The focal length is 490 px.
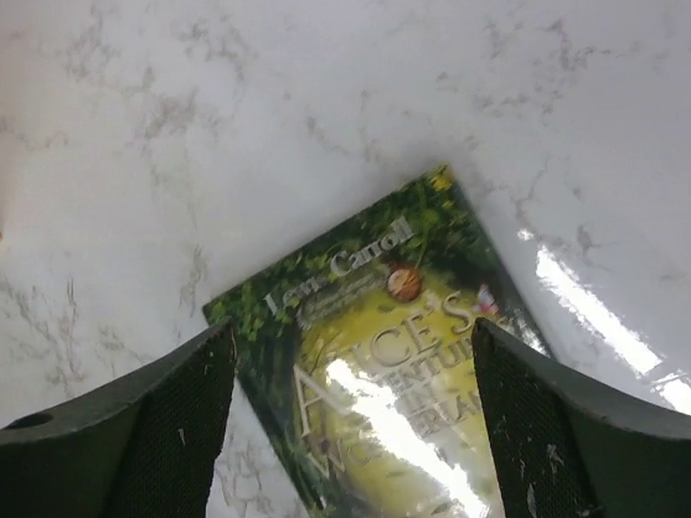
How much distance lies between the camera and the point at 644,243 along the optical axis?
0.213 m

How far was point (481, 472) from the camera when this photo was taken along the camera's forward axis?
22.4 cm

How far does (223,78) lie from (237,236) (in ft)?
0.281

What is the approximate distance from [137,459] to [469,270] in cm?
16.9

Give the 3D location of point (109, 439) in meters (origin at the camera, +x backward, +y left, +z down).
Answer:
(-0.074, 0.036, 0.028)

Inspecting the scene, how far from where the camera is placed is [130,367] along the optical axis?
29.5 cm

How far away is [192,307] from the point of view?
0.280 metres

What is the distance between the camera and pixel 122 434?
7.8cm

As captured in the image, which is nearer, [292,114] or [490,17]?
[490,17]

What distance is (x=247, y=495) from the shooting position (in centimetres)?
27.9

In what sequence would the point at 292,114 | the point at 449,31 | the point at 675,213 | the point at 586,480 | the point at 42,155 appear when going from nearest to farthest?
the point at 586,480
the point at 675,213
the point at 449,31
the point at 292,114
the point at 42,155

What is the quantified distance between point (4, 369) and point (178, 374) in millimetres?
296

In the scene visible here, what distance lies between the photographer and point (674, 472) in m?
0.053

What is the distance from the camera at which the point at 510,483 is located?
0.111 metres

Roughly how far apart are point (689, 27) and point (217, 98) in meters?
0.227

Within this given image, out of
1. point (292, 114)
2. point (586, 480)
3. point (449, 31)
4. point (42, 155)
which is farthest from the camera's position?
point (42, 155)

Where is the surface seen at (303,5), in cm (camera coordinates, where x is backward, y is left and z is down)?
(-24.9, 2.2, -13.1)

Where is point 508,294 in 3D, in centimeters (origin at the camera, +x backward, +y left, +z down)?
(-21.7, -7.4, 1.6)

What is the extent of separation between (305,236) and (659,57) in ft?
0.601

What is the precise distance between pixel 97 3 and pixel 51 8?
32 mm

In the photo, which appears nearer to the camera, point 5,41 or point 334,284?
point 334,284

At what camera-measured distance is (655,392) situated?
0.709 ft

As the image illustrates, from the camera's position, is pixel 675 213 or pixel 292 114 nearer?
pixel 675 213
